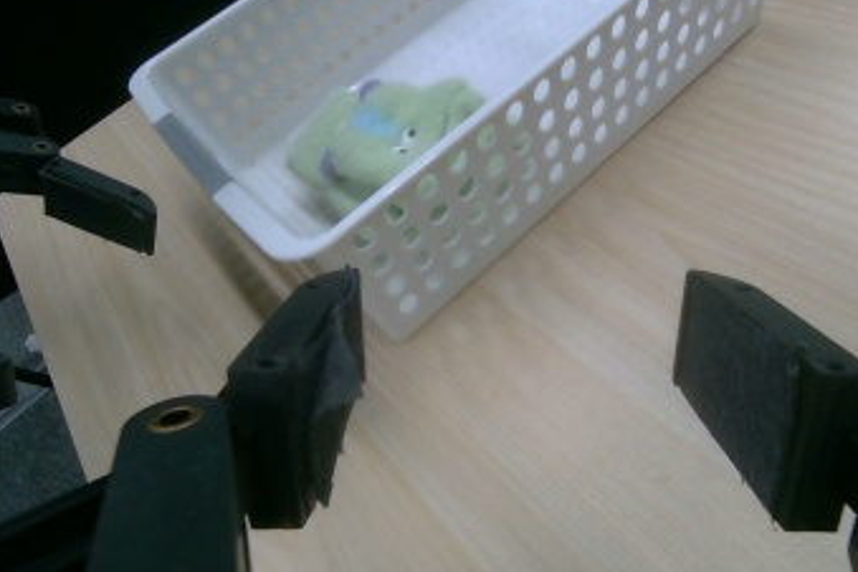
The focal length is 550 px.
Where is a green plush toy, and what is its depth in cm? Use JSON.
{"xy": [378, 122], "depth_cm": 27.1}
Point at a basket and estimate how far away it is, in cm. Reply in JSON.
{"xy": [580, 41], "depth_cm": 20.5}
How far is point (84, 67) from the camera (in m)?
0.839
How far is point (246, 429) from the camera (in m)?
0.067
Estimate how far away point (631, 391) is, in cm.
20.6
